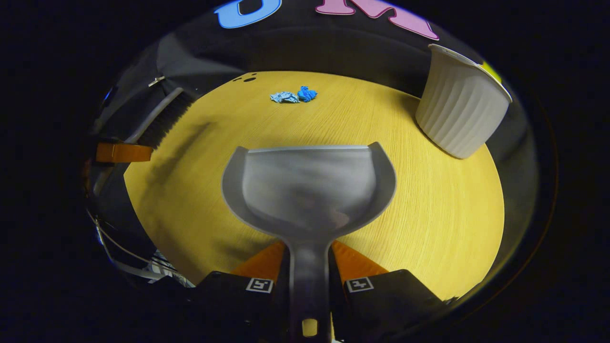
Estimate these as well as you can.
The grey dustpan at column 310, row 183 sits 17.7 cm from the camera.
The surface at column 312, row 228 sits 14.7 cm from the camera.
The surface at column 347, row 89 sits 35.2 cm from the camera.
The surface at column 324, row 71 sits 44.8 cm from the camera.
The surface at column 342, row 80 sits 40.0 cm from the camera.
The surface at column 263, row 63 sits 48.4 cm from the camera.
